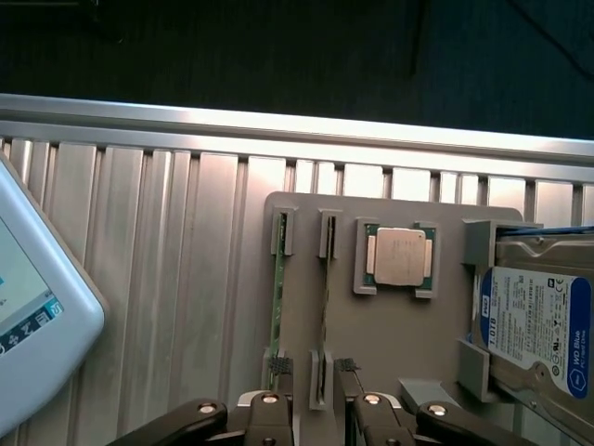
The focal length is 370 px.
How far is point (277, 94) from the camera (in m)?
1.172
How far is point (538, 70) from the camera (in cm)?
120.3
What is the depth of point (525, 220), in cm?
30.2
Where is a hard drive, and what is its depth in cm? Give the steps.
Pixel: (533, 299)
Opposite edges: (533, 229), (533, 409)
Size in the image = 409 - 229 = 180 px
True size: about 10.5 cm
Depth = focal length * true size / size in the image = 370 * 10.5 / 180 = 21.6 cm
